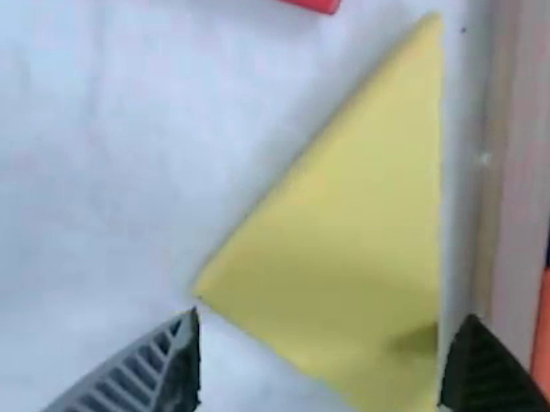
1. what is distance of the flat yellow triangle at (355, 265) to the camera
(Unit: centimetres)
Close to 12.9 centimetres.
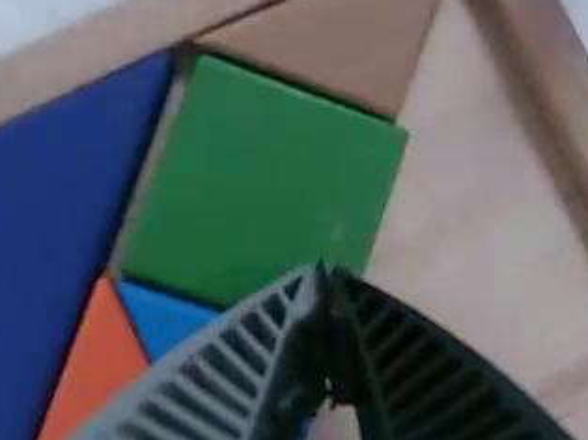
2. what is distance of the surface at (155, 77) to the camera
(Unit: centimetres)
Close to 13.8 centimetres.
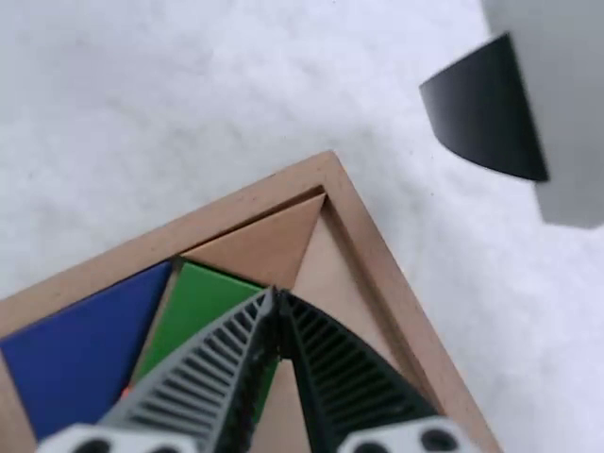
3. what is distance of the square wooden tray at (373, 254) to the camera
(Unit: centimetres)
Close to 13.8 centimetres.
